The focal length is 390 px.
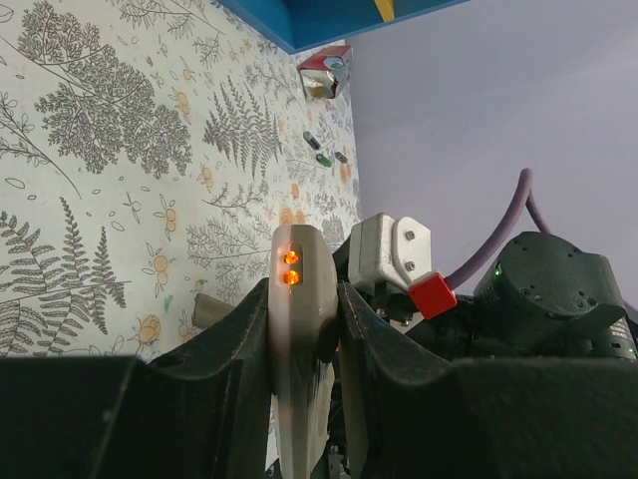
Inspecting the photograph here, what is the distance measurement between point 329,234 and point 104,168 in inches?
15.79

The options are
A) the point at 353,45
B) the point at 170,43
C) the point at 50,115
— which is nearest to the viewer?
the point at 50,115

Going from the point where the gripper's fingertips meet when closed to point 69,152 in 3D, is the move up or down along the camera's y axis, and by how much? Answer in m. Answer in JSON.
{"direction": "up", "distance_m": 0.067}

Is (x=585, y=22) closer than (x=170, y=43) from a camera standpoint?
No

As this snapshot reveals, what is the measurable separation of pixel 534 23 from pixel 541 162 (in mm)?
265

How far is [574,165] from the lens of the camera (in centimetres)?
70.7

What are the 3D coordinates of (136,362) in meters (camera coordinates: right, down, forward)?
(-0.017, 0.012, 0.038)

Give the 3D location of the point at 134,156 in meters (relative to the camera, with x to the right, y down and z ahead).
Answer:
(-0.115, -0.056, 0.251)

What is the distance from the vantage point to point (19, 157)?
184 millimetres

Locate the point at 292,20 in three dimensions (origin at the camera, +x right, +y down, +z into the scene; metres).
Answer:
(-0.024, -0.289, 0.504)

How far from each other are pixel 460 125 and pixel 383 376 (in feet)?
2.686

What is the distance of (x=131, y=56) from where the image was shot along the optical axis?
0.257 metres

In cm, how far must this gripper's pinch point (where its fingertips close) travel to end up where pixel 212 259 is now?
18.6

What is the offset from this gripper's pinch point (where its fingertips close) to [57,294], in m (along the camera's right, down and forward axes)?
(-0.126, 0.008, 0.045)

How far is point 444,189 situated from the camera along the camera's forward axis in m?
0.794

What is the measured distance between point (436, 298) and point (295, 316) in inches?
4.53

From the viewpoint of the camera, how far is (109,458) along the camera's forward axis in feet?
0.108

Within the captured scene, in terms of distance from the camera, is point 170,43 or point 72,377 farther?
point 170,43

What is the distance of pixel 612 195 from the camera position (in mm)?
684

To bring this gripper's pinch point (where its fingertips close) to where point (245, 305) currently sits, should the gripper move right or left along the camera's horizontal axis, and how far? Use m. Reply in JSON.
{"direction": "left", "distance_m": 0.018}

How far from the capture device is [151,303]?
9.89 inches

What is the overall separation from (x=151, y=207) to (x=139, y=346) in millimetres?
90

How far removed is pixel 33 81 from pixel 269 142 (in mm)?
263

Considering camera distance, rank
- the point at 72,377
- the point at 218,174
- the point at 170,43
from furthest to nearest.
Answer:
the point at 218,174 > the point at 170,43 > the point at 72,377

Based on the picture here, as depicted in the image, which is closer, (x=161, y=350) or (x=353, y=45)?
(x=161, y=350)

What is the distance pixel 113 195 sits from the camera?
0.233 meters

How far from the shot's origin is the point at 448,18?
2.601 ft
